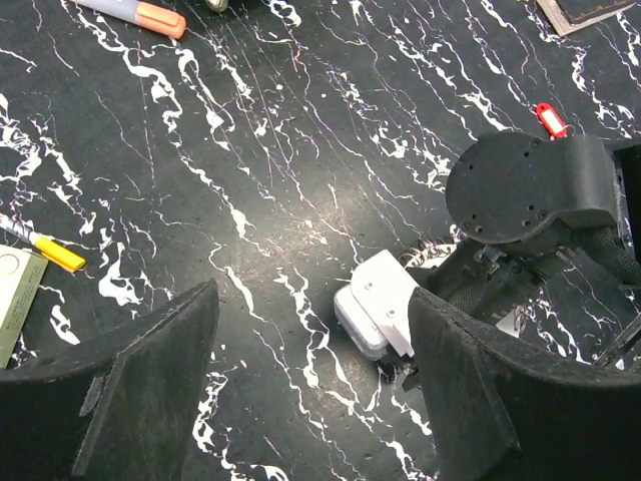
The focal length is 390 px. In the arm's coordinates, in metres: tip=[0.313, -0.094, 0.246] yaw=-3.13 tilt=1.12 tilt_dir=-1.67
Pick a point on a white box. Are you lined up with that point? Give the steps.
White box: pixel (23, 268)
Going straight down, the gripper lands at: (258, 319)
Error right in the picture ≈ -0.189 m
Error up in the picture ≈ 0.035 m
Picture right, in the arm's axes = (cos(yaw), sin(yaw)) = (cos(-3.13), sin(-3.13)) = (-1.000, -0.012)
Picture up, in the arm's axes = (-sin(yaw), cos(yaw)) = (0.012, -1.000)
Move = error right * picture right + error up * picture up = -0.189 * (-1.000, -0.012) + 0.035 * (0.012, -1.000) = (0.189, -0.033) m
Goal = tip + move = (0.313, -0.094) + (0.189, -0.033) = (0.502, -0.127) m
Length of the move = sqrt(0.189^2 + (-0.033)^2) = 0.192 m
Lined up (within 0.02 m)? 0.192 >= 0.02, so no
